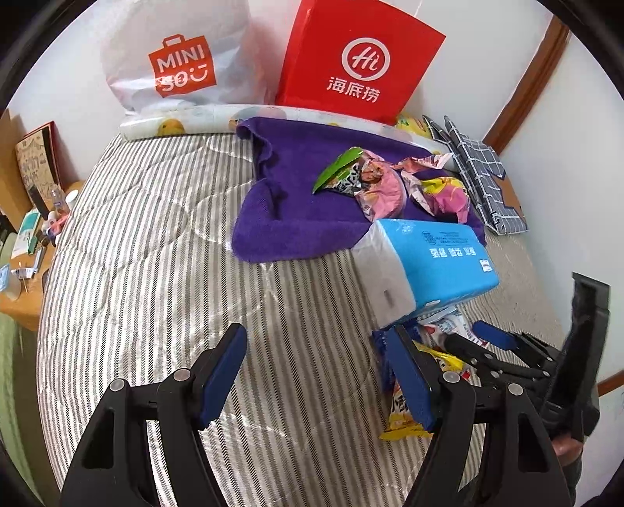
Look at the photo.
Please estimate how far the spot at pixel <311, 174> lies from the striped bedspread at <156, 242>. Spell it out. -> eight inches
Estimate how far the spot at pixel <217, 236> lies from the blue tissue pack at <433, 265> in the physical scene. Spell it out. -> eight inches
What's the camera's distance to the blue tissue pack at <433, 265>? Spell it out. -> seven inches
I'm checking: the striped bedspread at <156, 242> further than 10 inches from the camera? -> no
Give the depth of the spot at pixel <311, 174> relative to the camera. Spell it out. -> twelve inches
